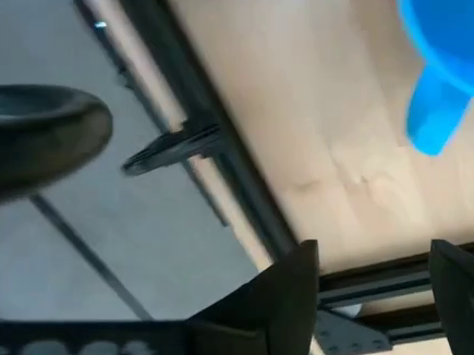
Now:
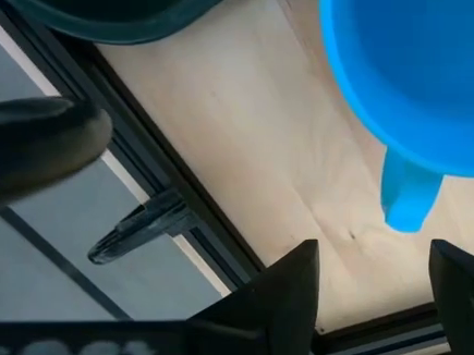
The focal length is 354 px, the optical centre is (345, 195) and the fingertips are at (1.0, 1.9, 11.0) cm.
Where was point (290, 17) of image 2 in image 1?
out of view
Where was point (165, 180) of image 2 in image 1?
[205, 101]
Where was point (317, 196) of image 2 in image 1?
[338, 138]
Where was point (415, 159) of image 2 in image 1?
[452, 80]
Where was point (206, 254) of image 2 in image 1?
[229, 177]
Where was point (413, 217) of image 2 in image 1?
[435, 140]
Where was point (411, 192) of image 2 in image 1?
[437, 119]
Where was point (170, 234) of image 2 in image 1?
[201, 155]
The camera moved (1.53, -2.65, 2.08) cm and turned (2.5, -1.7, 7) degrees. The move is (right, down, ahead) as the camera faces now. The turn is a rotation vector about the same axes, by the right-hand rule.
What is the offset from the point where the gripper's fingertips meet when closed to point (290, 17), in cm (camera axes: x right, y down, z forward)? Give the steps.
Match in image 1: out of view, so can't triangulate
Estimated depth ≈ 16.2 cm
Right of the camera = (x - centre x) × depth / focal length = (290 - 345) × 16.2 / 354 = -2.5 cm
Down from the camera = (y - centre y) × depth / focal length = (17 - 195) × 16.2 / 354 = -8.1 cm
Offset = (right, down, depth) - fingertips = (-2.5, -8.1, 16.2) - (1.0, 1.9, 11.0) = (-3.5, -10.0, 5.2) cm
Would closing now pinch that exact spot? no
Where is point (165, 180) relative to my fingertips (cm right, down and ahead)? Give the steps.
Match in image 1: (205, 101)
Lens distortion: small
Without the rotation = (205, 101) rotated by (-2.5, 1.7, -7) degrees = (209, 135)
Parallax in y = 135 - 180 = -45 px
Pixels from centre = 135 - 195 = -60 px
Depth = (focal length × move down - pixels from centre × move ahead) / parallax = (354 × (-2.65) - (-60) × 2.08) / (-45) = (-938.1 - (-124.8)) / (-45) = -813.3 / (-45) = 18.1 cm
Right of the camera = (x - centre x) × depth / focal length = (165 - 345) × 18.1 / 354 = -9.2 cm
Down from the camera = (y - centre y) × depth / focal length = (180 - 195) × 18.1 / 354 = -0.8 cm
Offset = (right, down, depth) - fingertips = (-9.2, -0.8, 18.1) - (1.0, 1.9, 11.0) = (-10.2, -2.7, 7.1) cm
Would closing now pinch that exact spot? no
